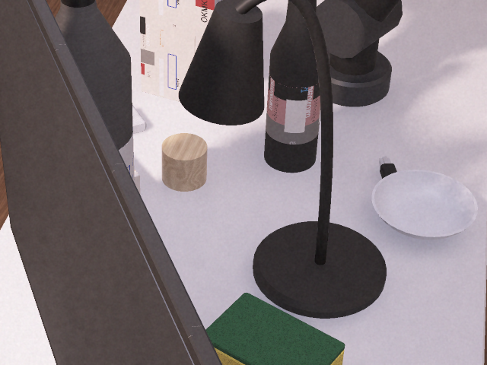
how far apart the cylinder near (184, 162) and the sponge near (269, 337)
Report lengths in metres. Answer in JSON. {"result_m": 0.26}
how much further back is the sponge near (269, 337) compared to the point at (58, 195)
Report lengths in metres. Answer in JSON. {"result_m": 0.32}
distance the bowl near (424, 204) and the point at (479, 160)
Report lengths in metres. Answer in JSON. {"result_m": 0.12}
